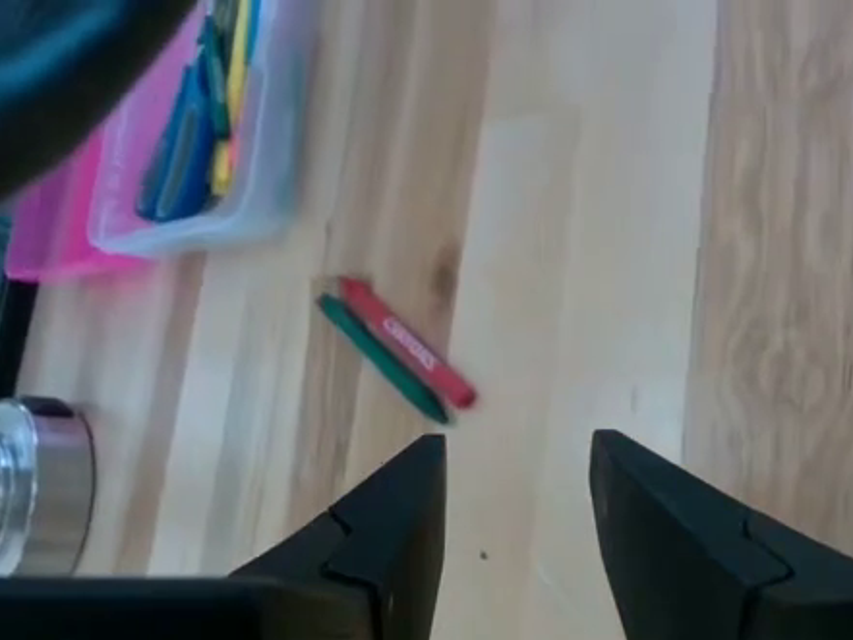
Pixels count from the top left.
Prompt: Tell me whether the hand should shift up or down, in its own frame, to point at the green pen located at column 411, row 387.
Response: down

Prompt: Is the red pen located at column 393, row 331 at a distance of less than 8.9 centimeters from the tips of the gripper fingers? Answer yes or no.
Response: no

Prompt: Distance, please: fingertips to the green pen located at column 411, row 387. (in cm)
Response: 13.0

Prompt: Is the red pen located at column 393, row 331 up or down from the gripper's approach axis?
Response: down

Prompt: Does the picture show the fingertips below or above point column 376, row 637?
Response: above

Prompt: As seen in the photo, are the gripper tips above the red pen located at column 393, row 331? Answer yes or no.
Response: no

